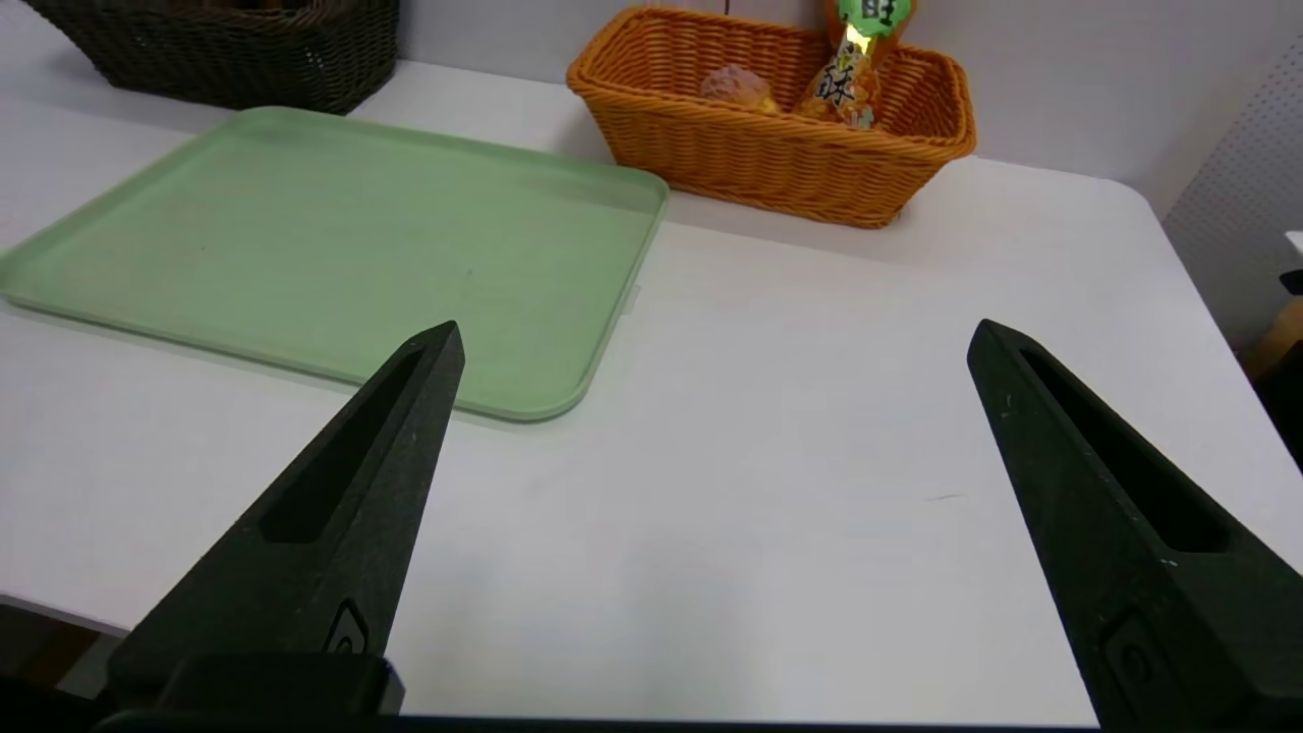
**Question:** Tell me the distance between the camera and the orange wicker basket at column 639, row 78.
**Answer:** It's about 59.0cm away.

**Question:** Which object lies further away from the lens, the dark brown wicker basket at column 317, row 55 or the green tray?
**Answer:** I think the dark brown wicker basket.

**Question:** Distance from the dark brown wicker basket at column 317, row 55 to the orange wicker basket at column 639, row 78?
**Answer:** 26.6cm

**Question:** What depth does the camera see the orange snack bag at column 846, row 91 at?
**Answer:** 49.5cm from the camera.

